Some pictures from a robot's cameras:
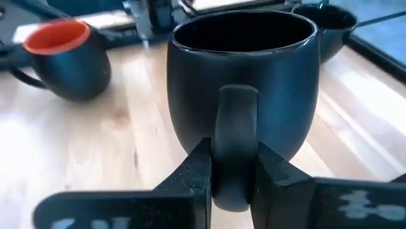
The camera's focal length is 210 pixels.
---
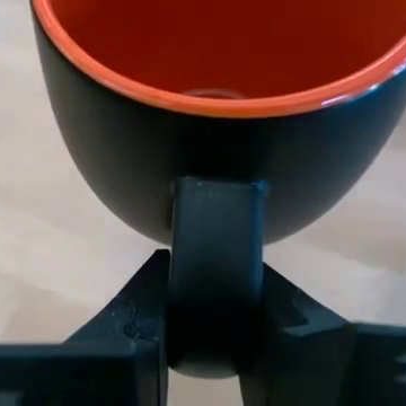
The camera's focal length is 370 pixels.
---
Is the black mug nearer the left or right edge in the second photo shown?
Right

